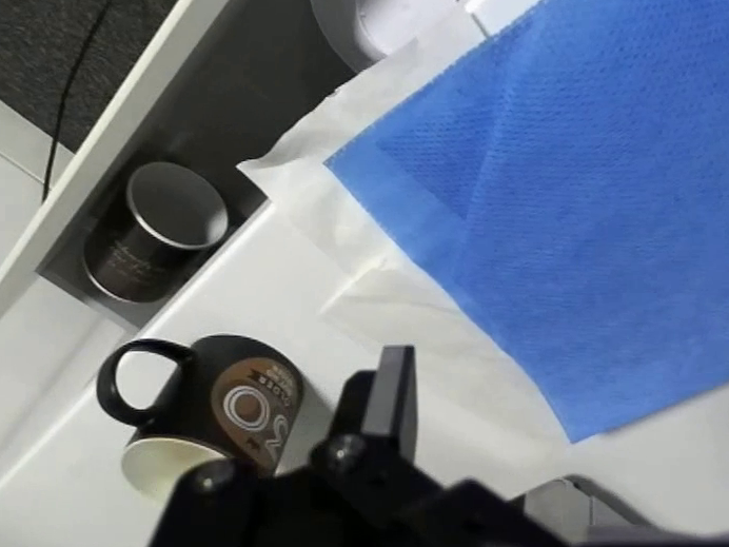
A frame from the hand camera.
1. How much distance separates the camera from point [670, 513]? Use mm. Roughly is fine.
Point [670, 513] sits 510 mm from the camera.
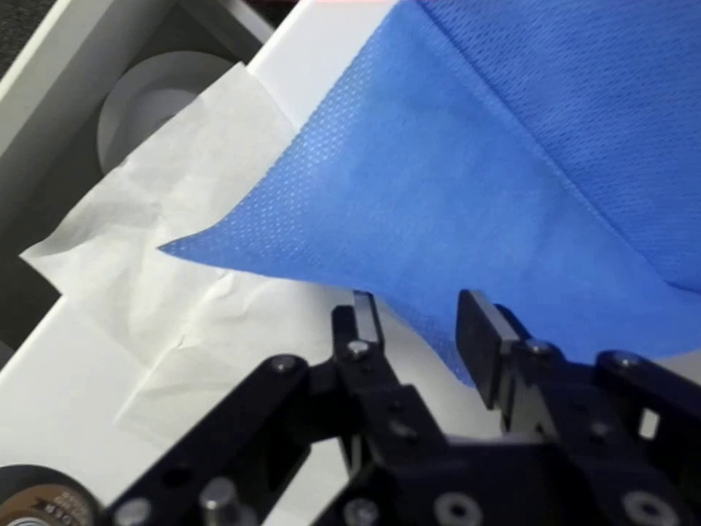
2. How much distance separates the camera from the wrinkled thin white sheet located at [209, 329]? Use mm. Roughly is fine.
The wrinkled thin white sheet located at [209, 329] sits 274 mm from the camera.
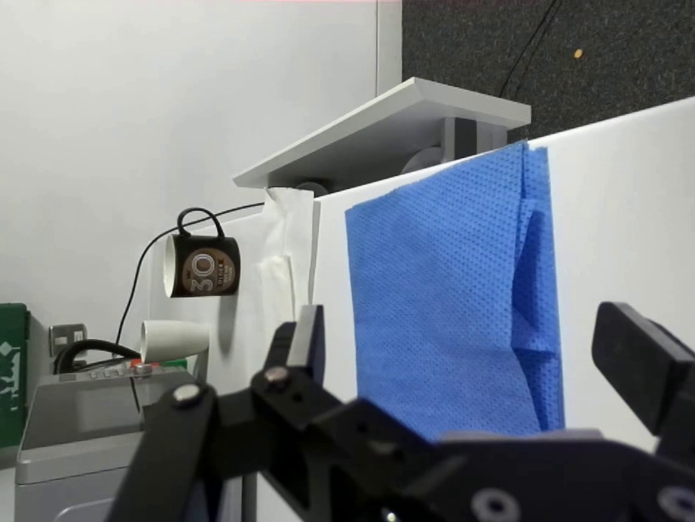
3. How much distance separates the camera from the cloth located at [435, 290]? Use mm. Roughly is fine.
The cloth located at [435, 290] sits 310 mm from the camera.
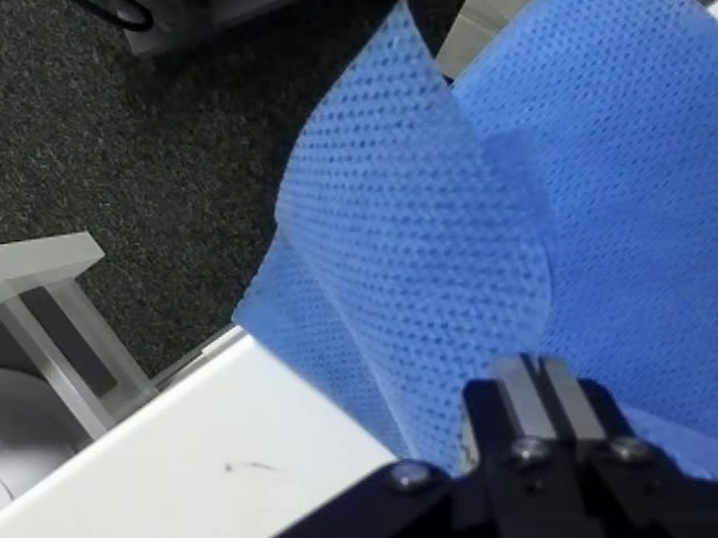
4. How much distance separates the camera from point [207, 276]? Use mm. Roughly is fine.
Point [207, 276] sits 1251 mm from the camera.
